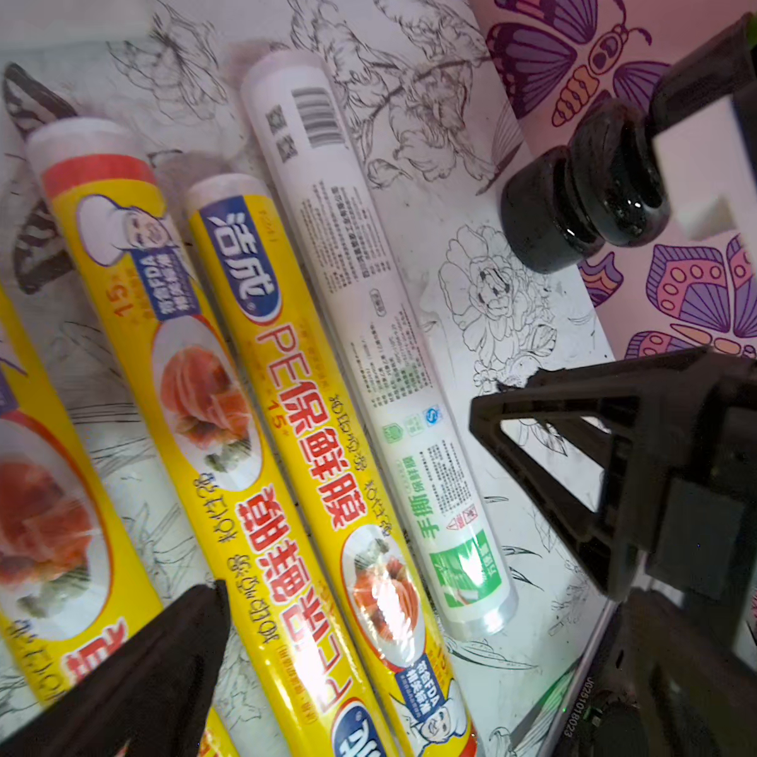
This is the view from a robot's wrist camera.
What is the lateral distance, with direction, from the gripper tips to the yellow rolls at <270, 401>? Use millimeters. Digits only. Use signs: + is right.
-71
Would moving the gripper 70 millimetres in its pointing direction leave it still before the yellow rolls at <270, 401>? Answer yes or no.
Yes.
